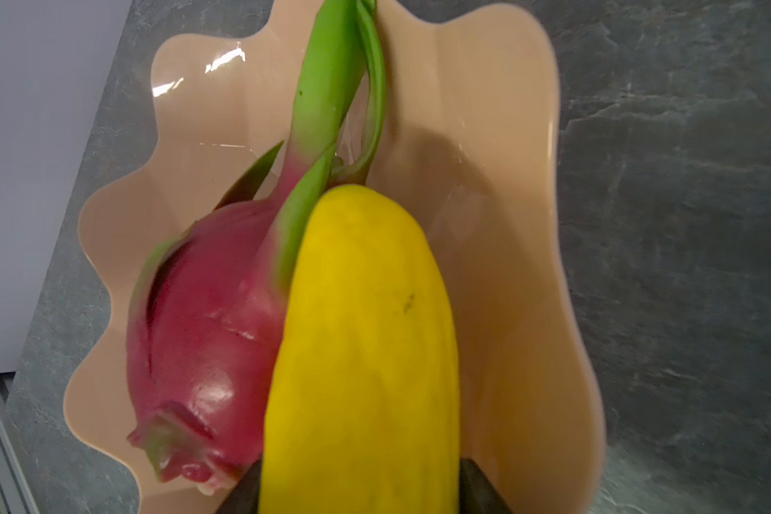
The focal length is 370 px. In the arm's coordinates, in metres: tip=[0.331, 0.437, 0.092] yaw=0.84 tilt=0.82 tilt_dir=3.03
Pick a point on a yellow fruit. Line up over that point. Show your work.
Yellow fruit: pixel (358, 502)
Spot straight below the gripper: (355, 481)
Error right in the picture ≈ 0.013 m
Error up in the picture ≈ 0.004 m
Picture right, in the arm's axes = (cos(yaw), sin(yaw)) = (cos(0.84), sin(0.84)) = (0.667, 0.745)
Picture up, in the arm's axes = (-sin(yaw), cos(yaw)) = (-0.745, 0.667)
Move = error right × picture right + error up × picture up = 0.013 × (0.667, 0.745) + 0.004 × (-0.745, 0.667) = (0.006, 0.012) m
Target = tip + move = (0.331, 0.437) + (0.006, 0.012) = (0.337, 0.449) m
Distance to move = √(0.006² + 0.012²) = 0.013 m
Lined up already (within 0.02 m)? 0.013 < 0.02, so yes
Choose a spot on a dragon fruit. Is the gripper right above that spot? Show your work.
Dragon fruit: pixel (208, 303)
Spot straight below the gripper: (355, 481)
Error right in the picture ≈ -0.052 m
Error up in the picture ≈ 0.045 m
Picture right, in the arm's axes = (cos(yaw), sin(yaw)) = (cos(0.84), sin(0.84)) = (0.667, 0.745)
Picture up, in the arm's axes = (-sin(yaw), cos(yaw)) = (-0.745, 0.667)
Move = error right × picture right + error up × picture up = -0.052 × (0.667, 0.745) + 0.045 × (-0.745, 0.667) = (-0.068, -0.009) m
Target = tip + move = (0.331, 0.437) + (-0.068, -0.009) = (0.263, 0.428) m
Distance to move = √((-0.068)² + (-0.009)²) = 0.069 m
Lined up (within 0.02 m)? 0.069 ≥ 0.02, so no
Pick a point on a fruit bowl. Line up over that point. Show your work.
Fruit bowl: pixel (493, 43)
Spot straight below the gripper: (355, 481)
Error right in the picture ≈ 0.039 m
Error up in the picture ≈ 0.108 m
Picture right, in the arm's axes = (cos(yaw), sin(yaw)) = (cos(0.84), sin(0.84)) = (0.667, 0.745)
Picture up, in the arm's axes = (-sin(yaw), cos(yaw)) = (-0.745, 0.667)
Move = error right × picture right + error up × picture up = 0.039 × (0.667, 0.745) + 0.108 × (-0.745, 0.667) = (-0.054, 0.101) m
Target = tip + move = (0.331, 0.437) + (-0.054, 0.101) = (0.277, 0.538) m
Distance to move = √((-0.054)² + 0.101²) = 0.115 m
Lined up already (within 0.02 m)? 0.115 ≥ 0.02, so no
